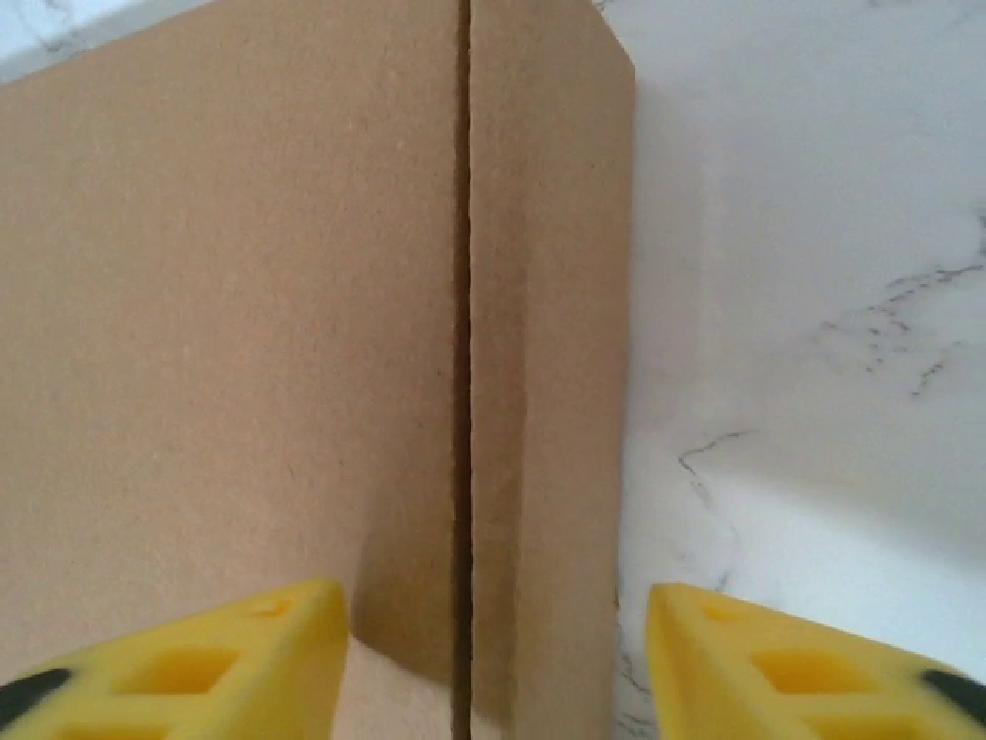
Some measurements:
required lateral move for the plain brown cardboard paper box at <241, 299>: left
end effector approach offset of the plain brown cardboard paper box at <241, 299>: 3.3 cm
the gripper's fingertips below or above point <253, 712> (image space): above
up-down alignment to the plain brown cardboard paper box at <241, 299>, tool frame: up by 3.9 cm
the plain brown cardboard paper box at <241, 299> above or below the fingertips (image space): above
